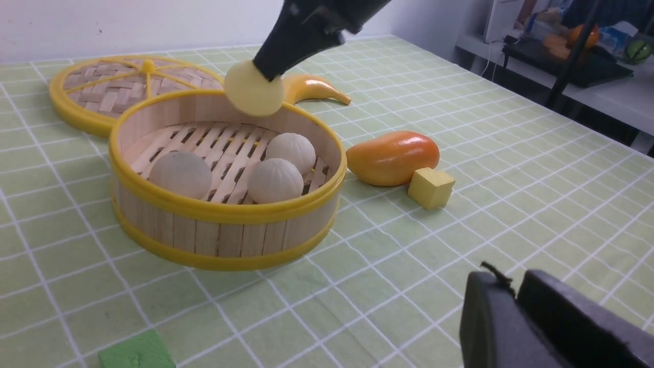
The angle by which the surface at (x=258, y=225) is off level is 83 deg.
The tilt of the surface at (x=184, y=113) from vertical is 0 deg.
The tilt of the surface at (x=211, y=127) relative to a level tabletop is 8 deg.
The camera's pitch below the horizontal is 33 deg.
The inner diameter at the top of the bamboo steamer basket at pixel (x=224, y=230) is 20.9 cm.
